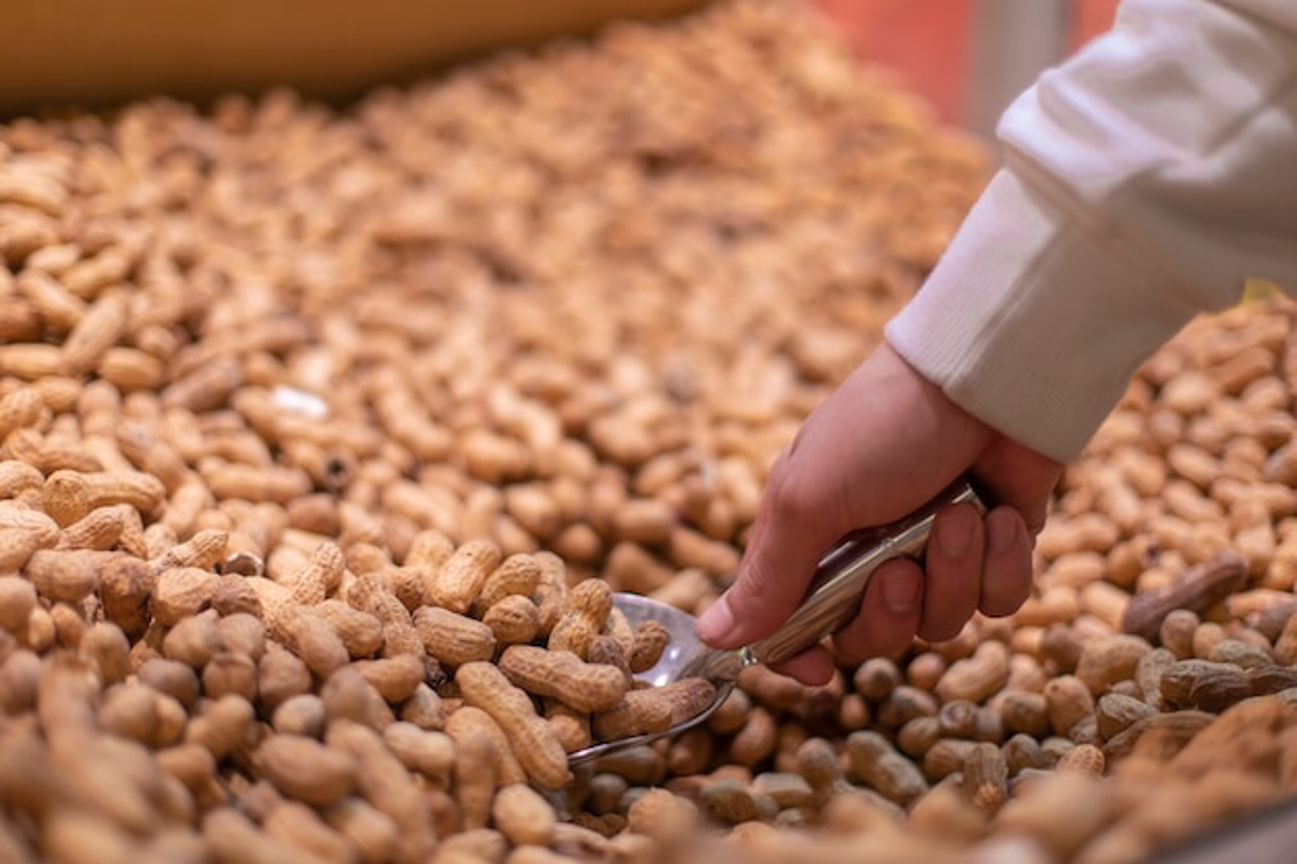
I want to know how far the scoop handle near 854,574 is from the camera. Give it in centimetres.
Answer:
65 cm.
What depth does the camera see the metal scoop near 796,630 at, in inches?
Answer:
26 in.
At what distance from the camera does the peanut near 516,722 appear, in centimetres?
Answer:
63 cm.
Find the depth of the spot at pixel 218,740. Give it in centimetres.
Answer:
58 cm.
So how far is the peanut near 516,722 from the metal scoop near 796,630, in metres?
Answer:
0.10 m.
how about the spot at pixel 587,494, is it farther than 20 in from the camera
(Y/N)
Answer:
Y.
